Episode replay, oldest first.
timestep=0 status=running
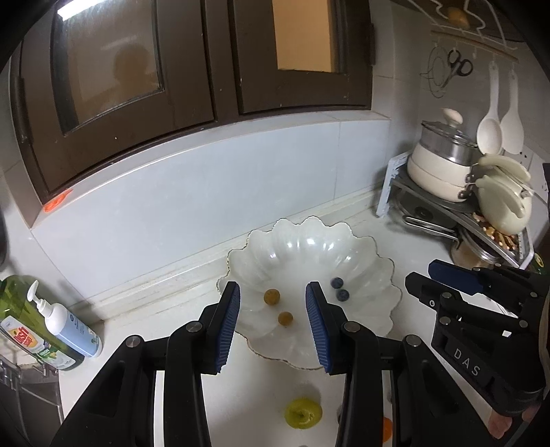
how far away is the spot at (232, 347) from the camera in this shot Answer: roughly 297 mm
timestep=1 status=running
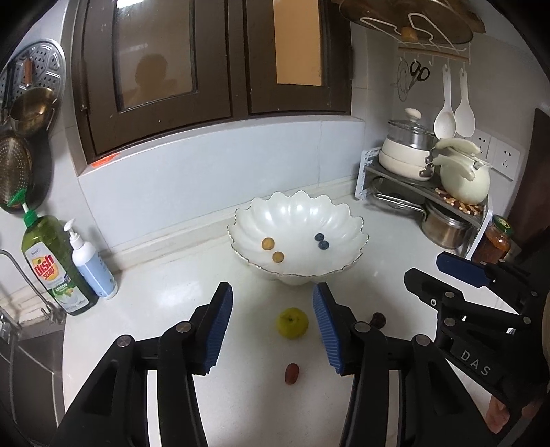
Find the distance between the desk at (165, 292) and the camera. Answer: roughly 375 mm
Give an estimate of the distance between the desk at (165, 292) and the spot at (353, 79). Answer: roughly 788 mm
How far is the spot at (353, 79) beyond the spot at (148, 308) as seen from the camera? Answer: roughly 170 mm
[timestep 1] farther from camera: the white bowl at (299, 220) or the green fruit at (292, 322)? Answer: the white bowl
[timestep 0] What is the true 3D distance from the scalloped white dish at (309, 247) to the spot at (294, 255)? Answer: roughly 33 mm
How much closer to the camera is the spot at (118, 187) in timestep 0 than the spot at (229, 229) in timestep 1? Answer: 182 mm
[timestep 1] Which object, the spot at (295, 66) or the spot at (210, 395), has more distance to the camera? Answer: the spot at (295, 66)
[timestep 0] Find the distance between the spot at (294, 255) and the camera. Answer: roughly 412 mm
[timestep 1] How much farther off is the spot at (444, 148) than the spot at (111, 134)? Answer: roughly 49 mm
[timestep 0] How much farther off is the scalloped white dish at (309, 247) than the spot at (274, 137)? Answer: roughly 98 mm
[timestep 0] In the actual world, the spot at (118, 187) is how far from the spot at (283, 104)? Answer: roughly 319 mm
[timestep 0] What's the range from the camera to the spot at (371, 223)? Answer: roughly 499 mm
